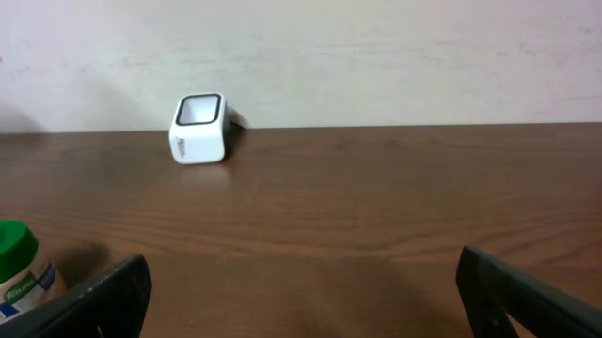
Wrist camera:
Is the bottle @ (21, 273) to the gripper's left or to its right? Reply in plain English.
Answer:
For alignment with the bottle @ (21, 273), the direction of travel is left.
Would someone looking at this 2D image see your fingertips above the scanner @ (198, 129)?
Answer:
No.
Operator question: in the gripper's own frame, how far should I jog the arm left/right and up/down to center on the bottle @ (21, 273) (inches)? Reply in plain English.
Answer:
The alignment correction needed for the bottle @ (21, 273) in gripper coordinates is 9.1 in left and 4.4 in down.
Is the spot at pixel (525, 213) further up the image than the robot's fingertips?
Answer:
Yes.
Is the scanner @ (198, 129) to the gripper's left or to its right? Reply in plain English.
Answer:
For alignment with the scanner @ (198, 129), the direction of travel is left.
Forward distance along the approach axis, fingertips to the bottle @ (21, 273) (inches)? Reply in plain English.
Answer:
The remaining forward travel before the fingers are even with the bottle @ (21, 273) is 4.7 in.
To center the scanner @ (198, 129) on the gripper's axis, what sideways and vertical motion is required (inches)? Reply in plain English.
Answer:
Aligning the claw with the scanner @ (198, 129) in the end effector's frame takes 6.2 in left and 2.8 in down.
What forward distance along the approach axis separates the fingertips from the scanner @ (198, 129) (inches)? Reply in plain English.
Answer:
Along where the gripper points, the separation between its tips and the scanner @ (198, 129) is 15.2 in.
